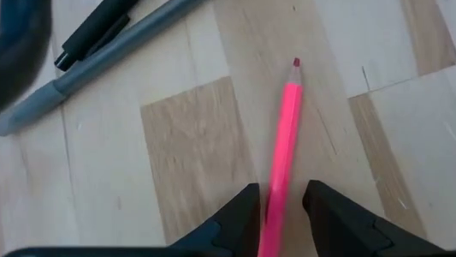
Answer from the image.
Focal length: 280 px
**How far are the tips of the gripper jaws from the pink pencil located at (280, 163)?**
29 millimetres

